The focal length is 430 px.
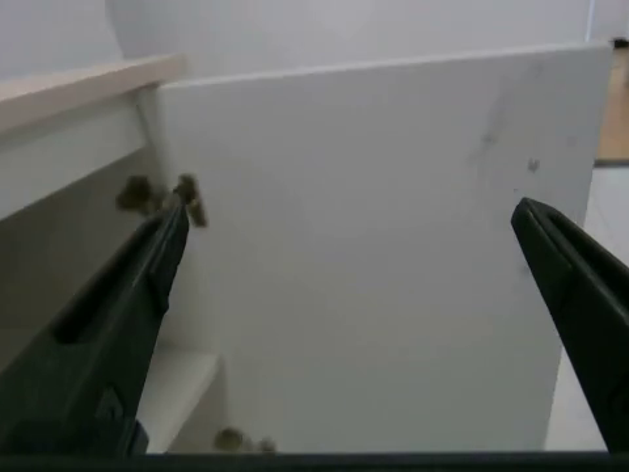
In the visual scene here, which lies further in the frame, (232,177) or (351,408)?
(351,408)

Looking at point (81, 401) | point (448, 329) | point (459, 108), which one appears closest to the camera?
point (81, 401)

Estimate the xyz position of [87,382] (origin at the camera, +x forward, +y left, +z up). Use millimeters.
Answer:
(73, 38, -25)

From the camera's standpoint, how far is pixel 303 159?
42.4cm

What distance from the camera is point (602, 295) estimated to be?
0.291ft

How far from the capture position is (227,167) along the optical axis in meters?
0.44

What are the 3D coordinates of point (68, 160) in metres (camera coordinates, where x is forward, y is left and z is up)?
(0.383, 0.217, 0.067)

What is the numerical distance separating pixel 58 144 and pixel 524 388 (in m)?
0.55

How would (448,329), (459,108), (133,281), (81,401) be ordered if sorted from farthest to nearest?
(448,329) > (459,108) > (133,281) > (81,401)

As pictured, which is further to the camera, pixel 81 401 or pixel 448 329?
pixel 448 329

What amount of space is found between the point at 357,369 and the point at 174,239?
45.6 centimetres

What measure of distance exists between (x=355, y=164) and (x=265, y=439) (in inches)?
16.92

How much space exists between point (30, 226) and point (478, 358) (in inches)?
21.96

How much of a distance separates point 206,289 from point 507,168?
350 mm

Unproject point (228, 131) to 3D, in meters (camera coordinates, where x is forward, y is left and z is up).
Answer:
(0.424, 0.084, 0.102)

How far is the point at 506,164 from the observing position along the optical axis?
15.19 inches

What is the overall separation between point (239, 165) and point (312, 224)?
9.6 cm

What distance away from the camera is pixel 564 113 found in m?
0.35

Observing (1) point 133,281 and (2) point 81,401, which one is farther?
(1) point 133,281

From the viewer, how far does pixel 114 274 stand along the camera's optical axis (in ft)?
0.33

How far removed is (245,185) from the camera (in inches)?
17.52

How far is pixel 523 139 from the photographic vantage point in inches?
14.59

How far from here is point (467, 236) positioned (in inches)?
17.12
